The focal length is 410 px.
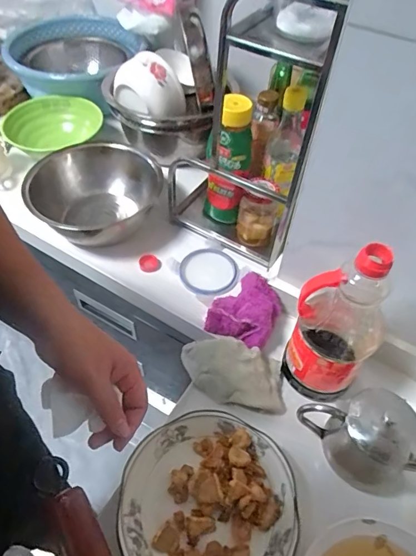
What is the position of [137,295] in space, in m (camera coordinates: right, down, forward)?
(-0.121, 0.030, 0.703)

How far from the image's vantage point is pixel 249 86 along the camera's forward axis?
35.51 inches

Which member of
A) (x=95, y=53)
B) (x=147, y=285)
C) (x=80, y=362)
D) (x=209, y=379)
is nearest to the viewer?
(x=80, y=362)

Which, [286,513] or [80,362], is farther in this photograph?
[286,513]

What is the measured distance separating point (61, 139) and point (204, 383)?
2.133 feet

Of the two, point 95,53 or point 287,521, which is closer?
point 287,521

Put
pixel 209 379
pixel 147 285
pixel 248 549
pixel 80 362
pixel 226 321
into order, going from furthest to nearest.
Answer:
pixel 147 285, pixel 226 321, pixel 209 379, pixel 248 549, pixel 80 362

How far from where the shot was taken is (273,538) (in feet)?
1.511

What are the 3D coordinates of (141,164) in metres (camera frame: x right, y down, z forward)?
(-0.129, -0.219, 0.798)

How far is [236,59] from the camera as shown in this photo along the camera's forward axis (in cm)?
85.9

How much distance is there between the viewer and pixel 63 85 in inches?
37.06

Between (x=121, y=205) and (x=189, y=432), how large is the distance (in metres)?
0.476

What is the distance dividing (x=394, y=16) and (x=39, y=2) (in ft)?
3.476

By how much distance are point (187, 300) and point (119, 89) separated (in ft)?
1.467

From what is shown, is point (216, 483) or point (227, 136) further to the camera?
point (227, 136)

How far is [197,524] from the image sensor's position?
1.497 ft

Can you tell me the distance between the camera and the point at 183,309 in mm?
669

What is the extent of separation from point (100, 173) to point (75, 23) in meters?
0.603

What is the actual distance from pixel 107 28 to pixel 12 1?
0.242m

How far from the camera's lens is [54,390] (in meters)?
0.382

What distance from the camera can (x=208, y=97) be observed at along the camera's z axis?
810 millimetres

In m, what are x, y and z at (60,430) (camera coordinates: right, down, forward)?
(-0.134, 0.138, 0.375)

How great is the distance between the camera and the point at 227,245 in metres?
0.747
